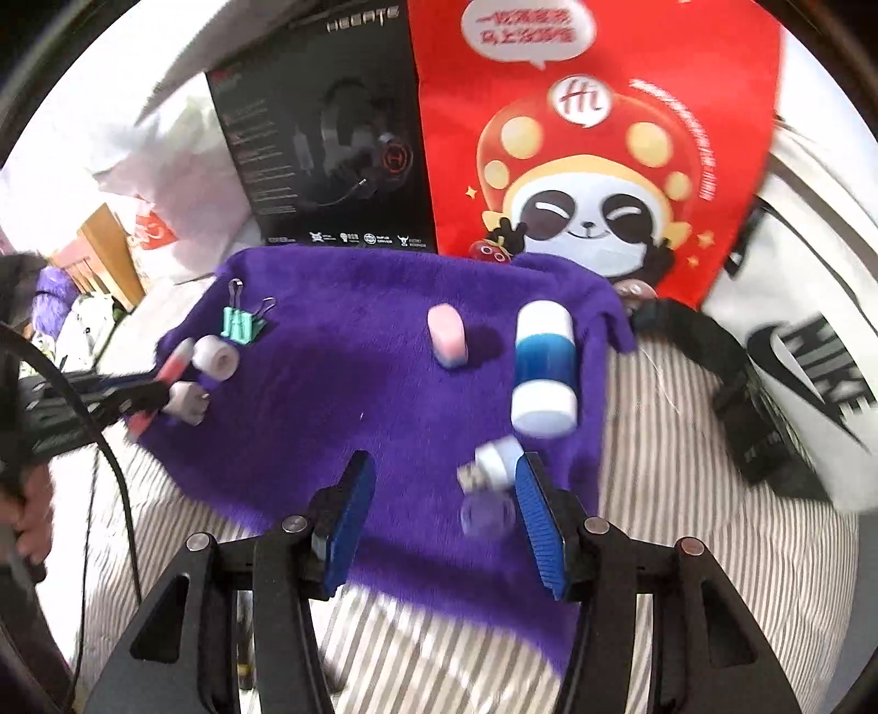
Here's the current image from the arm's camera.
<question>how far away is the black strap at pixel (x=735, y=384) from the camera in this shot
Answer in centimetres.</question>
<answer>~16.4cm</answer>
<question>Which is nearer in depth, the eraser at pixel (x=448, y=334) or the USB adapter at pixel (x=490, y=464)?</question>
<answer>the USB adapter</answer>
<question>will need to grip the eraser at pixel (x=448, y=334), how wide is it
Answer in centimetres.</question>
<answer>~2.1cm</answer>
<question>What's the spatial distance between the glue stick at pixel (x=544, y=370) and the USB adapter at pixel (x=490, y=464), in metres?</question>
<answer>~0.056m</answer>
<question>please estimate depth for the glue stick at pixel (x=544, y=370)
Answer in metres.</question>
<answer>~0.173m</answer>
